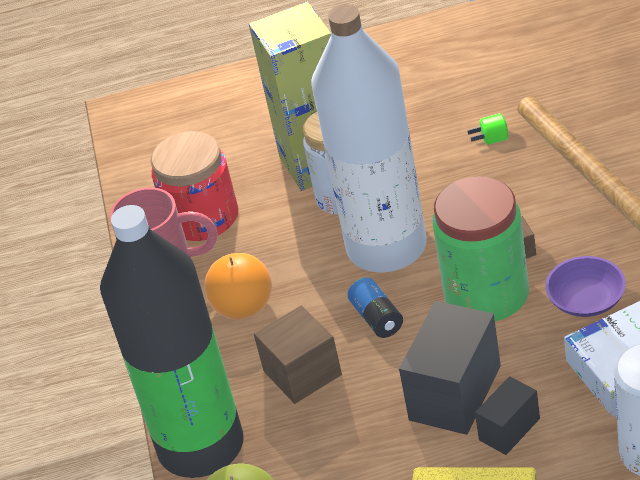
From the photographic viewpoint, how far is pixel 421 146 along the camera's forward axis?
6.739 feet

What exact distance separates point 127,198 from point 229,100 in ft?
0.904

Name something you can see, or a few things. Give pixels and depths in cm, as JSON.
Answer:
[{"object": "jar", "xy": [481, 246], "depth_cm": 176.4}]

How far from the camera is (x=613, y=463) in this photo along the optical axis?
1693 mm

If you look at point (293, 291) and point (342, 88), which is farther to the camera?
point (293, 291)

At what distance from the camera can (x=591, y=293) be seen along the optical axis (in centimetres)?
184.6

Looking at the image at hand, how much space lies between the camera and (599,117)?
6.698ft

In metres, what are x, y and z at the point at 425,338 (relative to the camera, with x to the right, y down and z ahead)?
(0.101, 0.095, 1.739)

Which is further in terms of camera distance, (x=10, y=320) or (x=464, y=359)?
(x=10, y=320)

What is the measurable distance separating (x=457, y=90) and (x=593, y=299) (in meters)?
0.380

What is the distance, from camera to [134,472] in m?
2.598

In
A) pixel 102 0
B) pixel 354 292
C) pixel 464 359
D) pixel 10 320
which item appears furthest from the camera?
pixel 102 0

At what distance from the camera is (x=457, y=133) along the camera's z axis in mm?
2060

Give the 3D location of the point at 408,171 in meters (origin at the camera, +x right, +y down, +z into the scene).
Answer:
(0.090, -0.070, 1.850)

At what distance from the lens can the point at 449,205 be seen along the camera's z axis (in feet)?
5.857

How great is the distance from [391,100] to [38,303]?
4.072 feet

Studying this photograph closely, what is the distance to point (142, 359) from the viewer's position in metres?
1.646

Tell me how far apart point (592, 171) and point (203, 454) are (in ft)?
1.753
